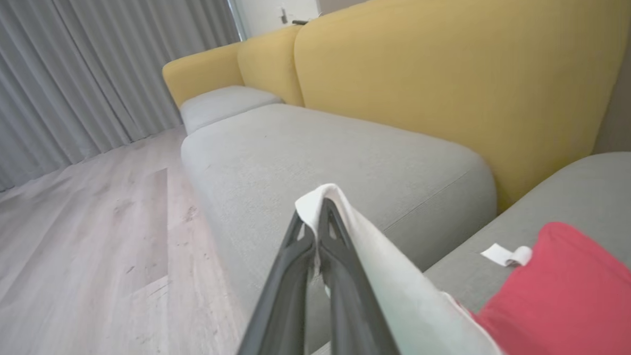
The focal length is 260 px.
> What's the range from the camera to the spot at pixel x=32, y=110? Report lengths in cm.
Around 236.4 cm.
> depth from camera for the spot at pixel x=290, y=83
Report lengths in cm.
The camera is 144.6 cm from the spot at pixel x=290, y=83.
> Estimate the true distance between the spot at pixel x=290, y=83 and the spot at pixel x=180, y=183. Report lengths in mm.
Somewhere around 898 mm.
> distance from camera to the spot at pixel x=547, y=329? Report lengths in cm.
About 20.9 cm from the camera.
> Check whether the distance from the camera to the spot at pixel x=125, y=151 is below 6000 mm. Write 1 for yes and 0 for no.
1
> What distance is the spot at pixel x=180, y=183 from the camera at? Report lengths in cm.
158.7 cm, roughly.
